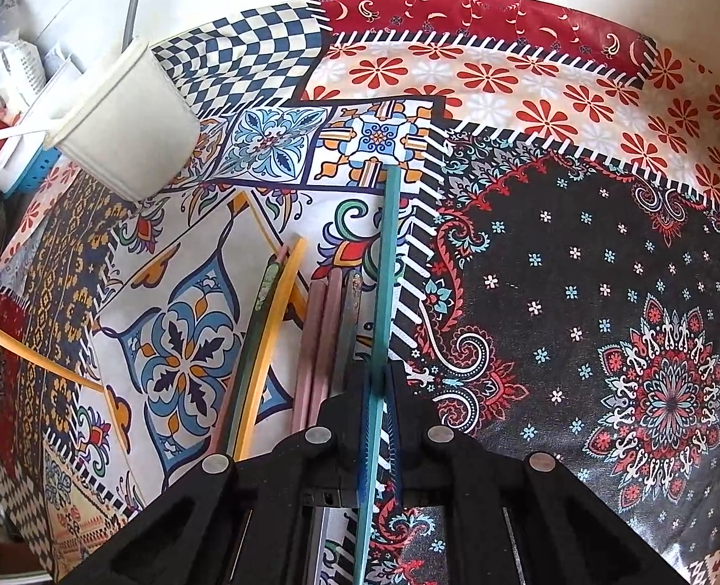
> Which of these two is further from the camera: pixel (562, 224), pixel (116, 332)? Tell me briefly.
That's pixel (116, 332).
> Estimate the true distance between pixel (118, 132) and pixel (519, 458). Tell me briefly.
I'd say 263 millimetres.
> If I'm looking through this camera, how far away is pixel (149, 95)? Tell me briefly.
Approximately 140 millimetres.
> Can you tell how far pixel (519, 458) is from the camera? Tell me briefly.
About 109 millimetres.
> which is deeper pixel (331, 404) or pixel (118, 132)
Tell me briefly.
Pixel (118, 132) is the farther one.
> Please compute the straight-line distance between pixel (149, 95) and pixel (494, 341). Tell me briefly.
I get 230 millimetres.
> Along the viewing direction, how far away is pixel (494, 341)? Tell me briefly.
125 millimetres, roughly.
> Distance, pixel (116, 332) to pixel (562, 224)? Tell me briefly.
I get 258 millimetres.
